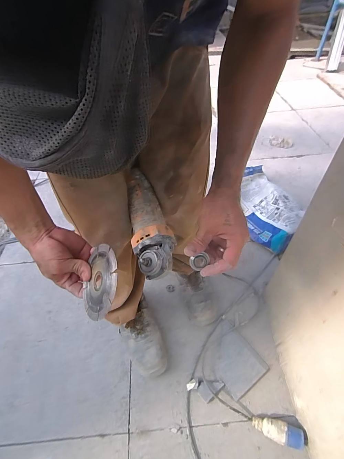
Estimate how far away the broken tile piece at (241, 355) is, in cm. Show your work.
Endpoints: (220, 323), (265, 374)
Physical size ≈ 20.8 cm
Size in pixels = sqrt((265 - 220)^2 + (374 - 323)^2) = 68 px
Focal length ≈ 240 px
Depth = focal length * physical size / size in pixels = 240 * 20.8 / 68 = 73.4 cm
